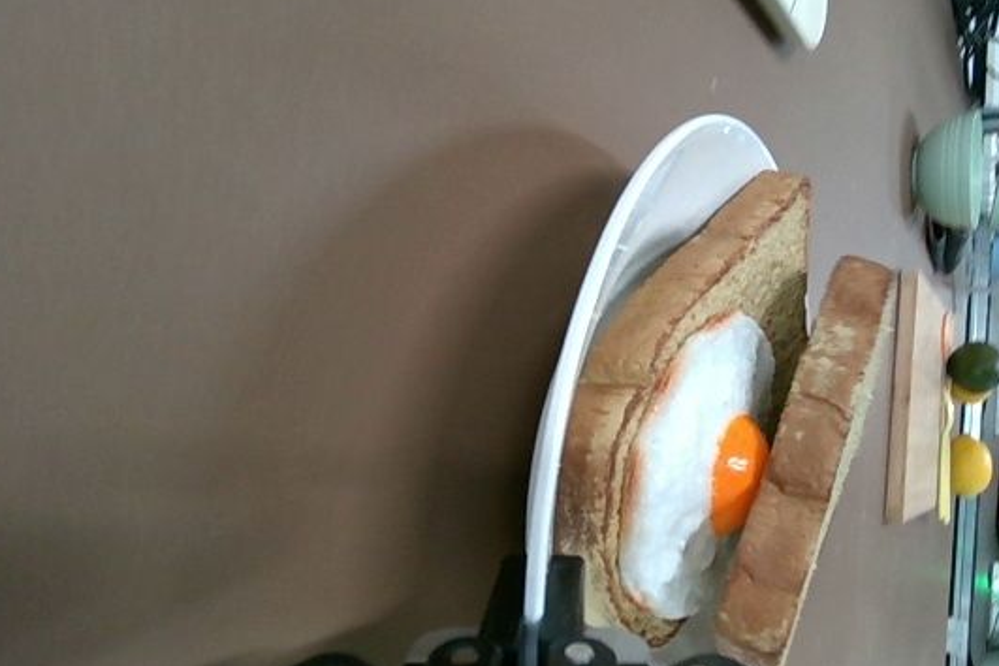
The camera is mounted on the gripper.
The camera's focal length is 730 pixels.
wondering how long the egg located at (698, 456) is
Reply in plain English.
Probably 8.6 cm.
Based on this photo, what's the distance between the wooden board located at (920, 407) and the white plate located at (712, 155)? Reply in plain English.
Straight line: 64.5 cm.
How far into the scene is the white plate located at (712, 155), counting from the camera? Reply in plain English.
Close to 21.3 cm.
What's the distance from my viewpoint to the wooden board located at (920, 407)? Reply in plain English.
Roughly 75.9 cm.
